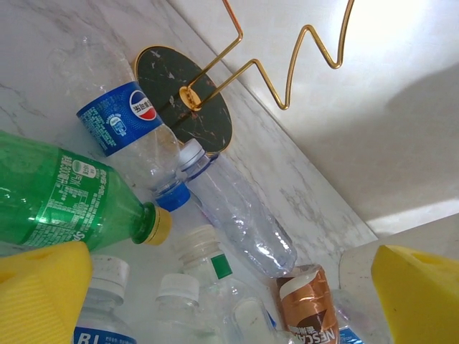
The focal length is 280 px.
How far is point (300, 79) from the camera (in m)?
0.517
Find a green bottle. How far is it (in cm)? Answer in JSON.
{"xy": [61, 196], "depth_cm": 15.1}
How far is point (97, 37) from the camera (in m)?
0.303
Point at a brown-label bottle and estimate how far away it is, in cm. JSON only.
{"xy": [306, 301], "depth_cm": 30.3}
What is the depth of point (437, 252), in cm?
40.5
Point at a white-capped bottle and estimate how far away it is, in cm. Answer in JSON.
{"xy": [99, 326], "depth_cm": 14.0}
